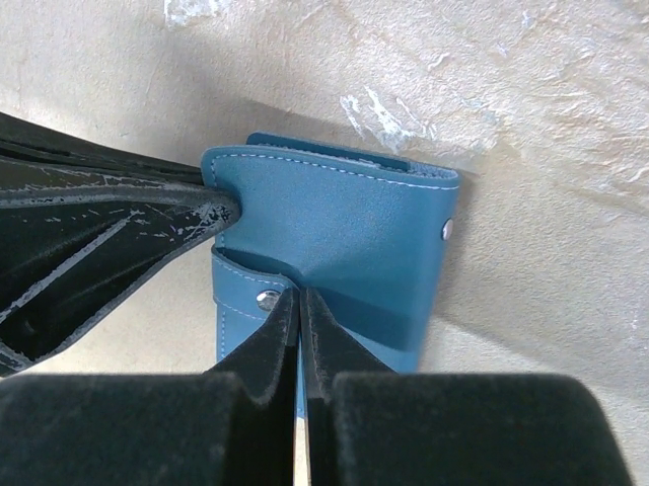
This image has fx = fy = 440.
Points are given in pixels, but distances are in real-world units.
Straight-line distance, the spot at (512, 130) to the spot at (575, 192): 23 mm.
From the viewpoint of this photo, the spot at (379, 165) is 131 mm away.
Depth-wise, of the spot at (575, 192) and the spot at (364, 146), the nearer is the spot at (575, 192).
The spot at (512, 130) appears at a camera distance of 120 mm.
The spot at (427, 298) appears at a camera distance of 137 mm.
